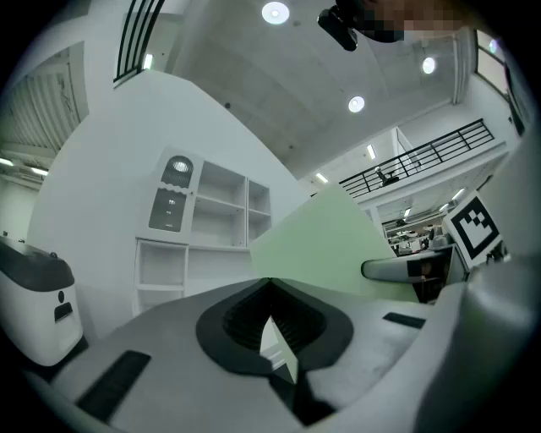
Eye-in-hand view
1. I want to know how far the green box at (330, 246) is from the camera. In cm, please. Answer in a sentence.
The depth of the green box at (330, 246) is 17.9 cm.
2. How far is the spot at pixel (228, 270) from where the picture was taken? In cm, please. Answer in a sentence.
Measured from the camera, the spot at pixel (228, 270) is 99.8 cm away.
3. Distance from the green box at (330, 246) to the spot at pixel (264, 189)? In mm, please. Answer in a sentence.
The real-world distance between the spot at pixel (264, 189) and the green box at (330, 246) is approximately 1159 mm.
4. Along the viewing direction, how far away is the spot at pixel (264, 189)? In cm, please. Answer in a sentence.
The distance between the lens and the spot at pixel (264, 189) is 128.0 cm.
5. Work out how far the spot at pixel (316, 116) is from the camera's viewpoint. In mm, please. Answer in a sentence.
The z-distance from the camera to the spot at pixel (316, 116) is 4014 mm.
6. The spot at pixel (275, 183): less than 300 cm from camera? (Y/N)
Y
